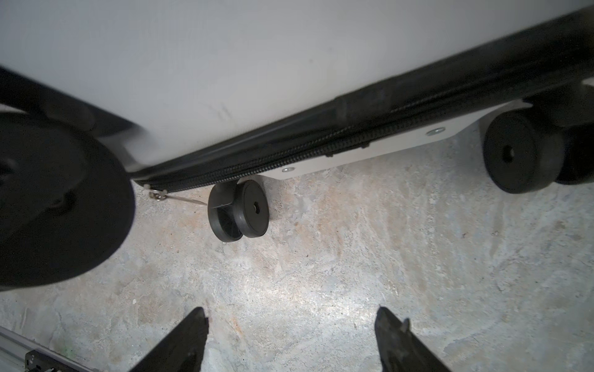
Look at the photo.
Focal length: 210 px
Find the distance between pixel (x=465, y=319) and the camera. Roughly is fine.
It's about 0.19 m away.
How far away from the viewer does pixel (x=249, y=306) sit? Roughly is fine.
It's about 0.26 m away.
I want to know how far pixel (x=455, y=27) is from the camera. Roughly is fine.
Roughly 0.06 m from the viewpoint.
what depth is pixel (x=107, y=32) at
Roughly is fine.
About 0.05 m.
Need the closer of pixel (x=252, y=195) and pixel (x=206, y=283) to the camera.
Pixel (x=252, y=195), by the look of it.
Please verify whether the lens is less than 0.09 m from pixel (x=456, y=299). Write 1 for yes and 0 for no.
0
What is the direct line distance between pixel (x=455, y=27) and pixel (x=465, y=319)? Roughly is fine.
approx 0.23 m
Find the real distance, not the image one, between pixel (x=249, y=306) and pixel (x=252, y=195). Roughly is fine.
~0.14 m
